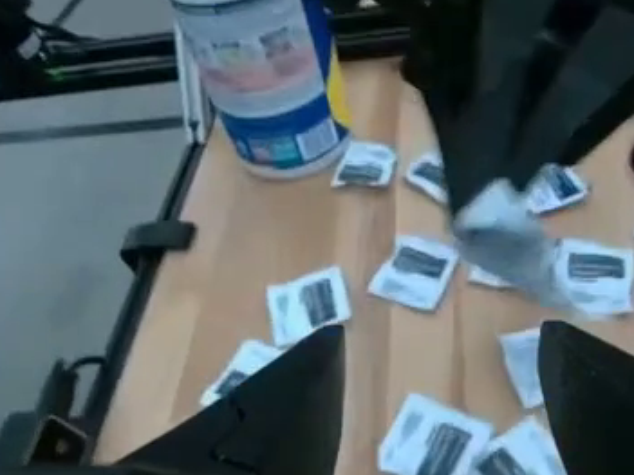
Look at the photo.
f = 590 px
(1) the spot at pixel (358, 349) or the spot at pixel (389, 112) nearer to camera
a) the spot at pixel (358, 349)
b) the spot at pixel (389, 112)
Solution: a
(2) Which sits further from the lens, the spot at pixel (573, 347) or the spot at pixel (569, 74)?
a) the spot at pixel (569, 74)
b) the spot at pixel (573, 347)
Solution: a
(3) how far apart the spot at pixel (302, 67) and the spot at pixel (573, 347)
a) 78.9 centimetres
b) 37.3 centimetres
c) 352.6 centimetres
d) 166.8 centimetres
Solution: b
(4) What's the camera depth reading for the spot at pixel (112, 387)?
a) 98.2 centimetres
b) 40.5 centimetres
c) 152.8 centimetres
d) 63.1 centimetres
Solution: b
